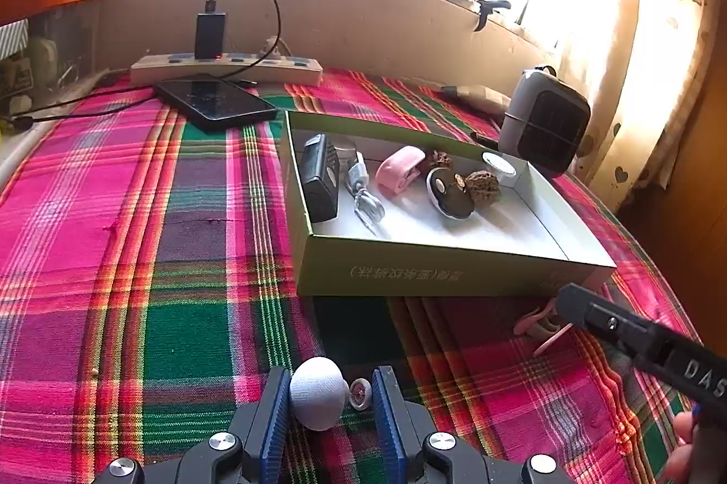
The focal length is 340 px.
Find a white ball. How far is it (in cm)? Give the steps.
Location: (318, 393)
Endpoints: (301, 363), (335, 425)
Apparent size = √((335 − 301)² + (425 − 363)²) = 71 px
Actual size ≈ 2.4 cm
Distance = focal length × actual size / apparent size = 340 × 2.4 / 71 = 11.5 cm
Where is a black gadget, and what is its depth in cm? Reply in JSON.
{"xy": [320, 181], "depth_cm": 17.0}
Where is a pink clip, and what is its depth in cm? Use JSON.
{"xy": [541, 327], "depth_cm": 16.7}
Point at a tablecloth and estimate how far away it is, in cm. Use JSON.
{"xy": [110, 302], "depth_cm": 13.1}
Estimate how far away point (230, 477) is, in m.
0.070
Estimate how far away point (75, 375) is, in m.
0.106
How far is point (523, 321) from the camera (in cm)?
17.1
